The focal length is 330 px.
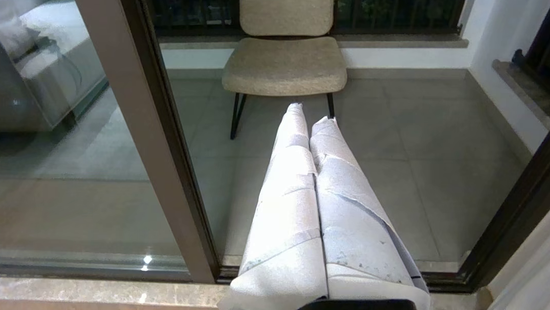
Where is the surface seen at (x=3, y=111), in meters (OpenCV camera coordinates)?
(-0.622, -0.100, 0.764)

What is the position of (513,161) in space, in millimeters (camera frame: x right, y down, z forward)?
(1255, 36, 1718)

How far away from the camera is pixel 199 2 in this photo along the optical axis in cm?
226.4

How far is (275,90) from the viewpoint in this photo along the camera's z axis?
1701 mm

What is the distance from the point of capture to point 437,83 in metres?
2.209

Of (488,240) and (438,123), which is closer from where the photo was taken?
(488,240)

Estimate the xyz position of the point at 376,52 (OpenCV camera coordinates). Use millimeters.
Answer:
(699, -704, 2282)

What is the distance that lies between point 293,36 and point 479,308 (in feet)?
5.517

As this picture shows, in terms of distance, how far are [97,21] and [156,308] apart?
3.326 feet

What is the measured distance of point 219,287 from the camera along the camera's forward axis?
1260 mm

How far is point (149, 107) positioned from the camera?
729mm

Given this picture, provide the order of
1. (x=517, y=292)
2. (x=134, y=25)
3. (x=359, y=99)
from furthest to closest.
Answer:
1. (x=359, y=99)
2. (x=517, y=292)
3. (x=134, y=25)

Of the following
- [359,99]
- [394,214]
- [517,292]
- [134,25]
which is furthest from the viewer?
[359,99]

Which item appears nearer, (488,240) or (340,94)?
(488,240)

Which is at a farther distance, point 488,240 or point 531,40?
point 531,40

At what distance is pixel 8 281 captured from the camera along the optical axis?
1.318m

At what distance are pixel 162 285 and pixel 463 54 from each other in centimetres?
228.8

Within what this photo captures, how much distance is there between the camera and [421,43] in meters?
2.198

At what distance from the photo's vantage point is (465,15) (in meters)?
2.127

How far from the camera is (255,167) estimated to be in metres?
1.804

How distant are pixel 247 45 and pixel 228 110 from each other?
42.7 cm

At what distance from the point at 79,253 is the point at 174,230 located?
0.486 metres

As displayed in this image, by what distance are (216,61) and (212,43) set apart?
140mm
